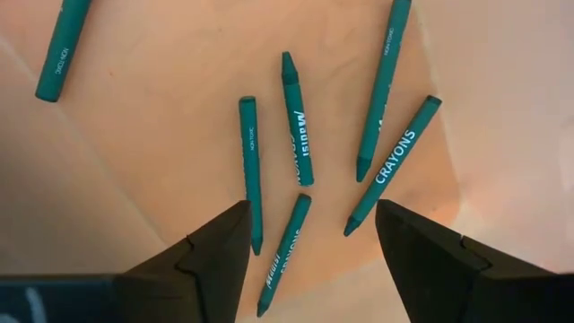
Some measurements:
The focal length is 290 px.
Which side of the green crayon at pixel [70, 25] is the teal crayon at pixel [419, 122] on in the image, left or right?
right
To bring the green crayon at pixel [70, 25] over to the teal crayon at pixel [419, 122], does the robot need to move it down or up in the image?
down
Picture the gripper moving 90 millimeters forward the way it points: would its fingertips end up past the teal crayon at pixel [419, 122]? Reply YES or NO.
YES
